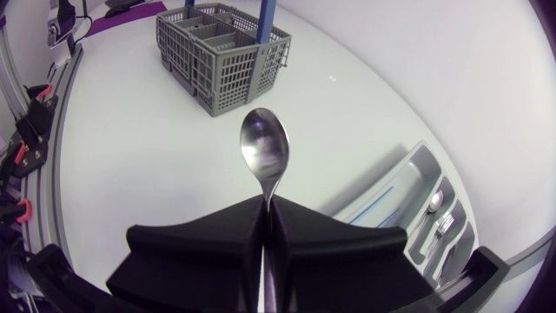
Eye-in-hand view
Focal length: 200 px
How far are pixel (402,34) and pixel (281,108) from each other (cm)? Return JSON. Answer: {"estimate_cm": 52.2}
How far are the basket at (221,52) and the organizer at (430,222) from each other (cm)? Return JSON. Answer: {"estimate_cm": 45.5}
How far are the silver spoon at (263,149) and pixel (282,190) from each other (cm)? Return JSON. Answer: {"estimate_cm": 16.3}
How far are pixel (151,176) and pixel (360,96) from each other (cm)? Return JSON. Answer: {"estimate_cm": 48.3}
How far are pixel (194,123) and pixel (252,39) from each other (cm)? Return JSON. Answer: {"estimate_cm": 15.3}
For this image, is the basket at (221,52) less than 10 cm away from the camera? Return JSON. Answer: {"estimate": false}
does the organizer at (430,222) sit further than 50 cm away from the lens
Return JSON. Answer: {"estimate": false}
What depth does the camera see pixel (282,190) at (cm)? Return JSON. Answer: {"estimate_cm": 25.9}
